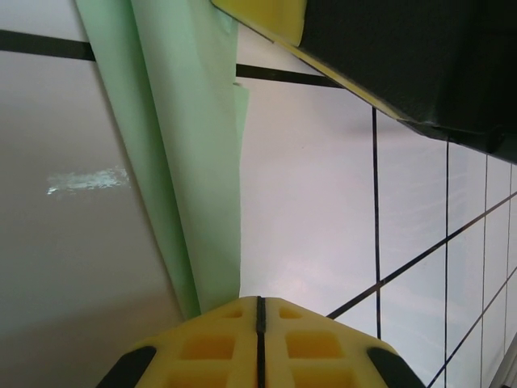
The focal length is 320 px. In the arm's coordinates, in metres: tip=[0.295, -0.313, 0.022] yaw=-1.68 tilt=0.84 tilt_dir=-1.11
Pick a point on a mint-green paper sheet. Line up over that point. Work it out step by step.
Mint-green paper sheet: at (164, 52)
Spot straight below the gripper: (232, 299)
Gap right in the picture ≈ -0.025 m
Gap up in the picture ≈ 0.071 m
Picture right, in the arm's axes = (cos(yaw), sin(yaw)) = (cos(-1.68), sin(-1.68)) = (-0.109, -0.994)
Picture up, in the arm's axes = (-sin(yaw), cos(yaw)) = (0.994, -0.109)
Move = gap right * picture right + gap up * picture up = -0.025 * (-0.109, -0.994) + 0.071 * (0.994, -0.109) = (0.073, 0.017) m
Target = tip + move = (0.295, -0.313) + (0.073, 0.017) = (0.368, -0.296) m
Length of the move = sqrt(0.073^2 + 0.017^2) = 0.075 m
Lined up to begin with (within 0.02 m)? 0.075 >= 0.02, so no
